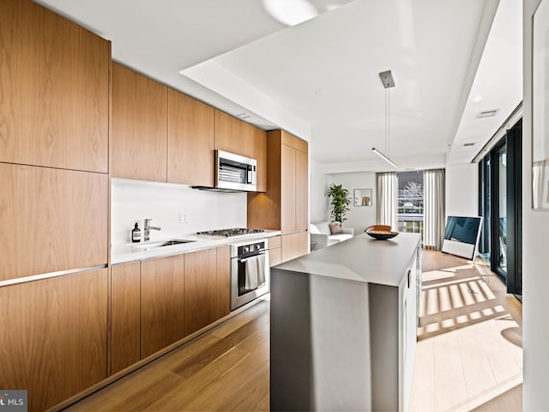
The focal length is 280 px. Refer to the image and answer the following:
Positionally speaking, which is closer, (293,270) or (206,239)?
(293,270)

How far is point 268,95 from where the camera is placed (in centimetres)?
340

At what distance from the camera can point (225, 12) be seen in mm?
1631

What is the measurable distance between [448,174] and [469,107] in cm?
452

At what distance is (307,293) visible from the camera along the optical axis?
1399mm

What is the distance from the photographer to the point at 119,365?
1.89 meters

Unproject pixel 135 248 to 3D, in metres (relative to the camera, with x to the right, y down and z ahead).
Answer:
(-1.18, 0.36, 2.35)

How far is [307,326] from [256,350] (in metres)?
1.15

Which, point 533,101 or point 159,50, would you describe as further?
point 159,50

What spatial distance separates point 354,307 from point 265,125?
294 centimetres

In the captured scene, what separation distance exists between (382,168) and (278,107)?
5.16 metres

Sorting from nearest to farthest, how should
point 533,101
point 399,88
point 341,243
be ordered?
point 533,101, point 341,243, point 399,88

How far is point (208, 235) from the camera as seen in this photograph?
3103 millimetres

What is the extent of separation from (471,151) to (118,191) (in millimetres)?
6143

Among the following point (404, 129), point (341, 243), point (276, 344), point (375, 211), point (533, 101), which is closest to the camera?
point (533, 101)

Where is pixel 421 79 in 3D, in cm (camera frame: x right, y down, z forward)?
(155, -134, 301)

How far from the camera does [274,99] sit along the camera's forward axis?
3541mm

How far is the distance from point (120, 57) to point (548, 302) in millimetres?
2787

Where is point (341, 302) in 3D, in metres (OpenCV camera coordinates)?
(0.31, 0.45, 1.30)

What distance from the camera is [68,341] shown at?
1.60 m

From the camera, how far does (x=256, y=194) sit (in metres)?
4.05

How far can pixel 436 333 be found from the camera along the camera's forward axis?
265 centimetres
